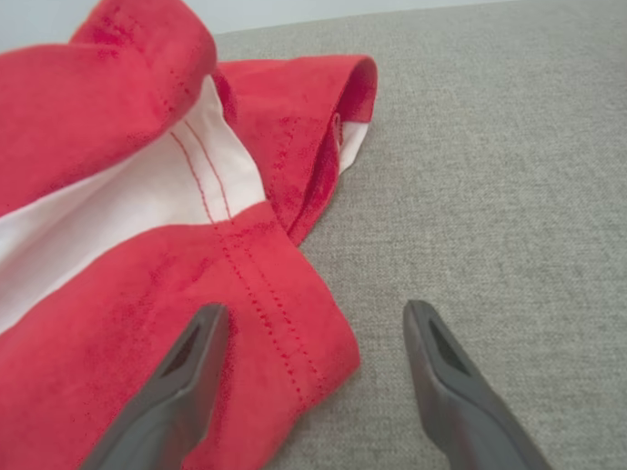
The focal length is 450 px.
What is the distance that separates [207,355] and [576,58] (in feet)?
0.74

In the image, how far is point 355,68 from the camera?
0.17 metres

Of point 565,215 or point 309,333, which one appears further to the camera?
point 565,215

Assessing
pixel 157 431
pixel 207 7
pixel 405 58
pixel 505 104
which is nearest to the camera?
pixel 157 431

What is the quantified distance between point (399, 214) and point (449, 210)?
17 mm

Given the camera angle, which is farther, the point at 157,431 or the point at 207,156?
the point at 207,156

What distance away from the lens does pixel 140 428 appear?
7.1 cm

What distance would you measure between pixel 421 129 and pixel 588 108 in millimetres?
69

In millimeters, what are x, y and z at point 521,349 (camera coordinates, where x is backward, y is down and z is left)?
(-111, 29, -54)

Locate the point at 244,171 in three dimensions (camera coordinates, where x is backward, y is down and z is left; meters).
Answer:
(-0.143, -0.019, 0.021)

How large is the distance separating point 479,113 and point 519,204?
5.9cm

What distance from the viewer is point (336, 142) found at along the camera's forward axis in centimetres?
16.2

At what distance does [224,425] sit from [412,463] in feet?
0.15

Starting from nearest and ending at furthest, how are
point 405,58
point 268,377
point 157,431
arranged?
1. point 157,431
2. point 268,377
3. point 405,58

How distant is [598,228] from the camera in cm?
13.6

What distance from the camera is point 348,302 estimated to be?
12.8cm

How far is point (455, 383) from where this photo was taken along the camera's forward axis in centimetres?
8.0

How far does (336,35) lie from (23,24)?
416 millimetres

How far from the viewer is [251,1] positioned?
49.4cm

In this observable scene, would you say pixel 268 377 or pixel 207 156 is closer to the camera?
pixel 268 377

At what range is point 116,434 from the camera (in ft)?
0.23

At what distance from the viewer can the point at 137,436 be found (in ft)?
0.23

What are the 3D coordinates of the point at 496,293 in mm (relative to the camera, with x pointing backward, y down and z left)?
(-124, 16, -52)
